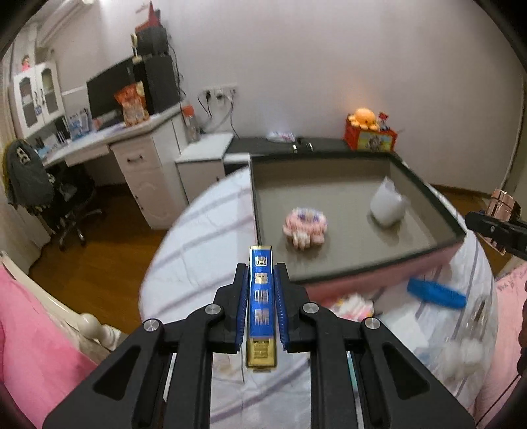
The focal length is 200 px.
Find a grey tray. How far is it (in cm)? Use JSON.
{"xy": [356, 260], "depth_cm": 22.3}
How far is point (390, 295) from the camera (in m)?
0.186
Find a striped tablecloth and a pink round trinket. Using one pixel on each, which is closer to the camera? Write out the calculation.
Striped tablecloth: at (198, 237), depth ≈ 26.9 cm
Pink round trinket: at (305, 227), depth ≈ 23.3 cm
Depths: 23.3 < 26.9
Closer: pink round trinket
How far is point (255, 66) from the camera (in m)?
1.035
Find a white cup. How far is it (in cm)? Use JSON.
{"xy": [389, 206], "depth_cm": 23.3}
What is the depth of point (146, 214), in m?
1.211
